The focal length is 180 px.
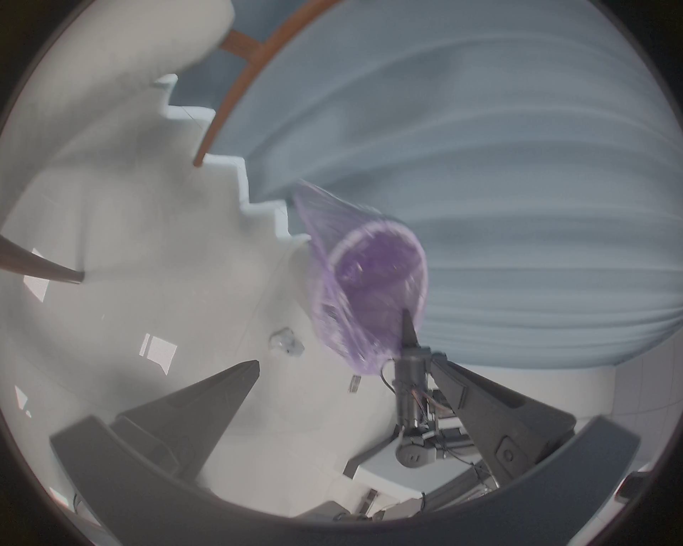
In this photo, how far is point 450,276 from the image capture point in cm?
60.1

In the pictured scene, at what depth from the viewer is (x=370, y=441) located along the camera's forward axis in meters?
1.250

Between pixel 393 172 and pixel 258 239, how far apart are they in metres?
0.446

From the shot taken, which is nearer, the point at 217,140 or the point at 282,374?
the point at 217,140

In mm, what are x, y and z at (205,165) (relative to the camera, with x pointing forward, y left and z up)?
(406, 389, 311)

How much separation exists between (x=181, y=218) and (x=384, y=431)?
7.392 ft

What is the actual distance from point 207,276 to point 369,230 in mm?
459

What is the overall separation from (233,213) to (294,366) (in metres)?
0.591

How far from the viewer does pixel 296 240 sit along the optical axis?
694 mm

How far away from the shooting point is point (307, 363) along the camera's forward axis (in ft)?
2.372

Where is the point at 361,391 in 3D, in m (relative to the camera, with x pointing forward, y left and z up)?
(1.093, -0.139, -0.786)

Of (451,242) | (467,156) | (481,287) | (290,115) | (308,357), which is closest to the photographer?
(467,156)

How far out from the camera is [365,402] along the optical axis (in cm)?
114.6

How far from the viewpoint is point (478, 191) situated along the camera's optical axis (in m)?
0.277

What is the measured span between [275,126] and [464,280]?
2.439 ft

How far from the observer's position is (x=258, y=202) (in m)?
0.500

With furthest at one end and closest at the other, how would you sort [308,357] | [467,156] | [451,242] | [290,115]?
[308,357] → [451,242] → [290,115] → [467,156]

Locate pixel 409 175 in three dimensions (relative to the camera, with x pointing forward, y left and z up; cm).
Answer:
(34.6, -14.4, 20.6)

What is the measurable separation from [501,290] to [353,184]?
61.3 centimetres

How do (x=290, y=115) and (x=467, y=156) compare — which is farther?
(x=290, y=115)

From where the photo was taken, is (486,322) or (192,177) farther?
(486,322)

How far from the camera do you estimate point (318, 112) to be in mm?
298

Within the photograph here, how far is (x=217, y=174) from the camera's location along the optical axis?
17.28 inches
